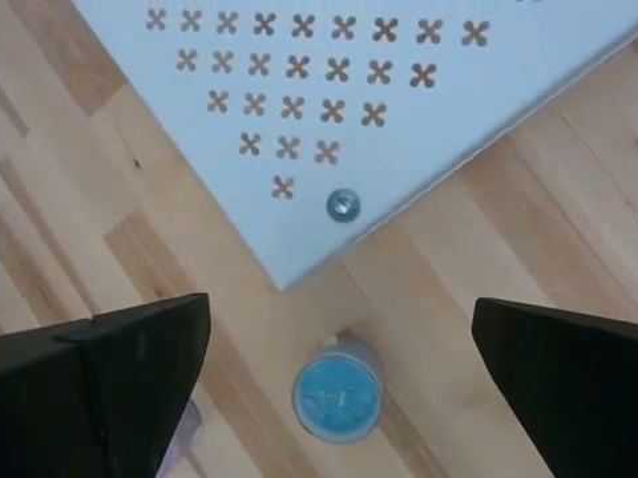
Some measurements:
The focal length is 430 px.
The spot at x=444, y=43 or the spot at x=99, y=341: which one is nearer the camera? spot at x=99, y=341
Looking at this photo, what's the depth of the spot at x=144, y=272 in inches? 12.1
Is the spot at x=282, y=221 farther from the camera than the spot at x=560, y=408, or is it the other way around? spot at x=282, y=221
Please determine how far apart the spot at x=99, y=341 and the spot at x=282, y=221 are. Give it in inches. 2.6
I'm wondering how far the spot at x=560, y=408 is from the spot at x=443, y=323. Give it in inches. 7.4
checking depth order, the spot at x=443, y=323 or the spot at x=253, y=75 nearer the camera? spot at x=253, y=75
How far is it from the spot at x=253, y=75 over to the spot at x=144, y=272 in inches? 8.9
